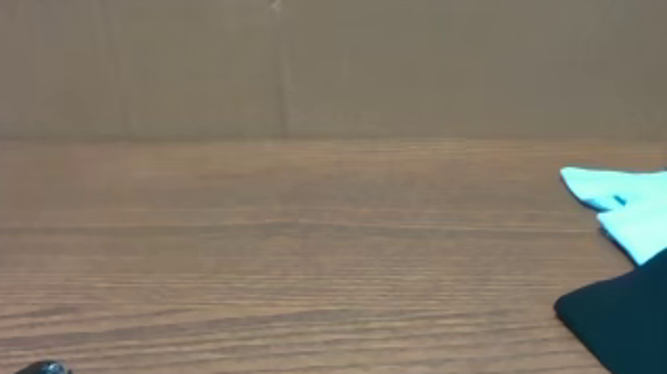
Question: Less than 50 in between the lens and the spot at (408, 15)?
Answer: Yes.

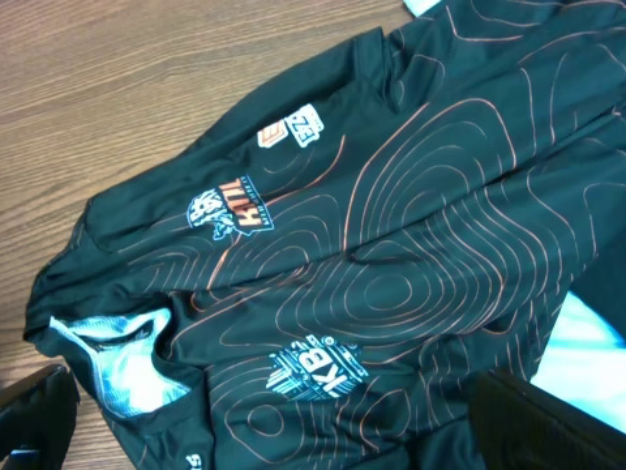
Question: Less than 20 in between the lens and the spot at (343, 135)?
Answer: Yes.

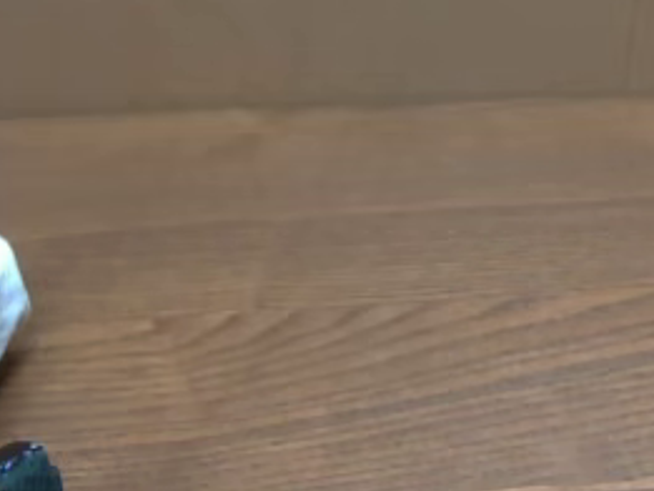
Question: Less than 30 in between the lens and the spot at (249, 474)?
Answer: Yes.

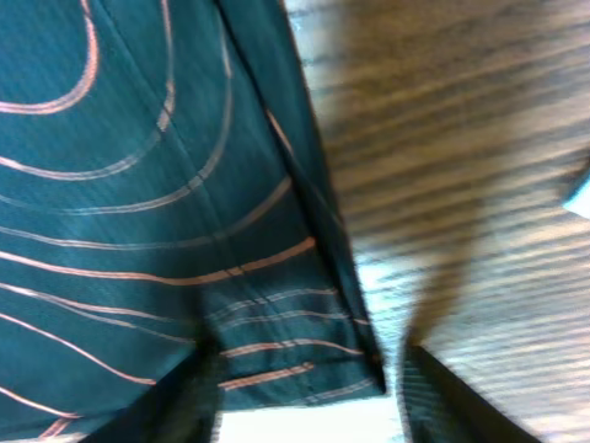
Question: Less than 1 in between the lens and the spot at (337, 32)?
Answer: No.

